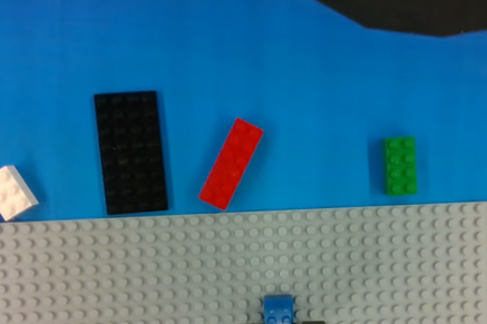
[request] What's the overall length of the red block at pixel (246, 134)?
A: 0.026 meters B: 0.047 meters
[reply] B
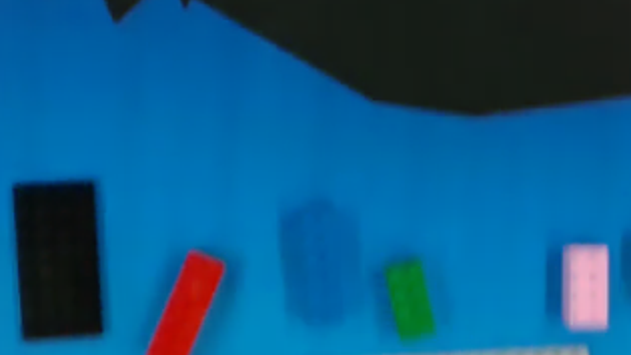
[request] What's the overall length of the blue Lego block at pixel (315, 231)?
A: 0.052 meters B: 0.011 meters C: 0.114 meters D: 0.024 meters
[reply] A
